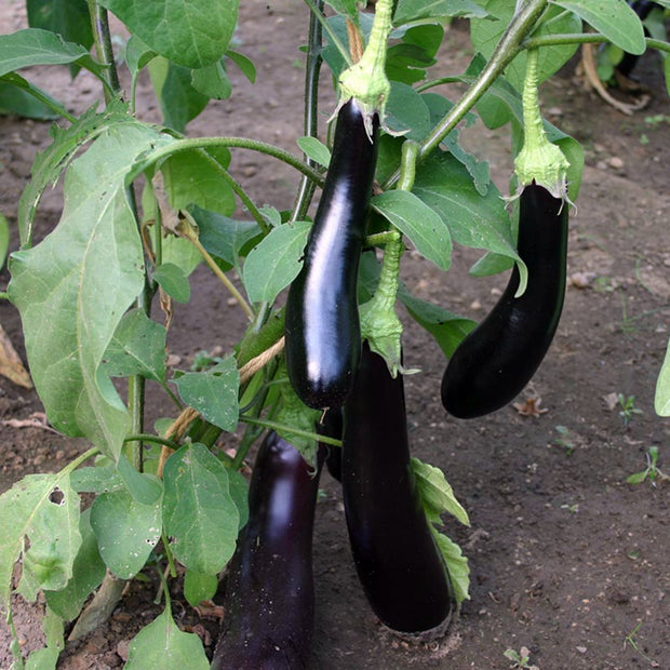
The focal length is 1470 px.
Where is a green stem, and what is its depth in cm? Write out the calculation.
Location: (235, 144)
Edge pixels: (152, 152), (321, 176)
Size in the image = √((321 - 152)² + (176 - 152)²) = 171 px
Real size ≈ 11.4 cm
Depth = focal length × real size / size in the image = 1470 × 11.4 / 171 = 98.0 cm
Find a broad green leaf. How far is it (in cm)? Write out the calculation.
Location: (83, 289)
Edge pixels: (64, 431), (112, 126)
Size in the image = √((112 - 64)² + (431 - 126)²) = 309 px
Real size ≈ 19.8 cm
Depth = focal length × real size / size in the image = 1470 × 19.8 / 309 = 94.2 cm
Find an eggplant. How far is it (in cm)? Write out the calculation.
Location: (333, 270)
Edge pixels: (311, 406), (357, 102)
Size in the image = √((357 - 311)² + (406 - 102)²) = 307 px
Real size ≈ 20.2 cm
Depth = focal length × real size / size in the image = 1470 × 20.2 / 307 = 96.7 cm
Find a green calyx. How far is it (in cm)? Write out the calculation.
Location: (537, 142)
Edge pixels: (528, 50), (554, 197)
Size in the image = √((554 - 528)² + (197 - 50)²) = 149 px
Real size ≈ 10.5 cm
Depth = focal length × real size / size in the image = 1470 × 10.5 / 149 = 103.6 cm
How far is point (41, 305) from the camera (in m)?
0.954
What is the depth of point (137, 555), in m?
1.057
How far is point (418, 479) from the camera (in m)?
1.196
